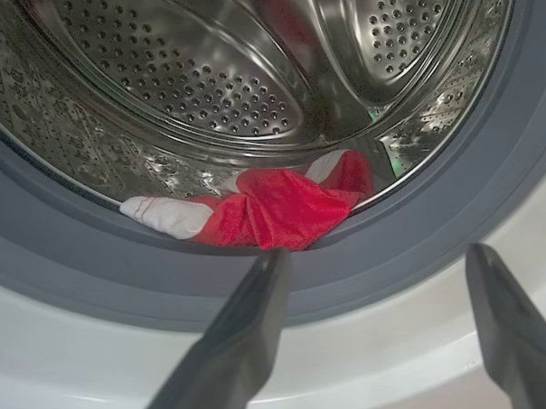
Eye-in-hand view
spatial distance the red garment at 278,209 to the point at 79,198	118 millimeters
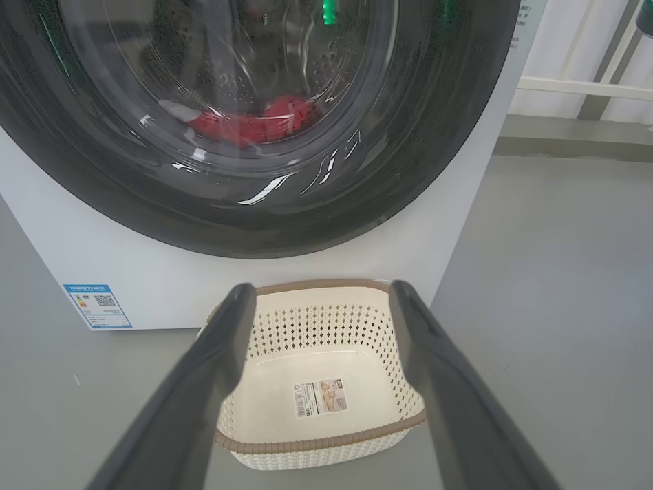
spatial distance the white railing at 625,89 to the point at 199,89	1626 millimeters
